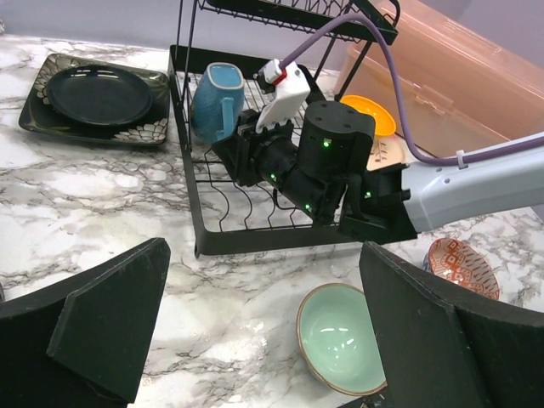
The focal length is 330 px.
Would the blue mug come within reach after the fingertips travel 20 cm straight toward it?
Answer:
no
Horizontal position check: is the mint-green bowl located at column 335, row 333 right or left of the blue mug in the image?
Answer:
right
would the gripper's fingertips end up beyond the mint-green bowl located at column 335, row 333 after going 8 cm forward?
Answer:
yes
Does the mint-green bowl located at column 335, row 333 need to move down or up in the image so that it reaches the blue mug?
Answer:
up
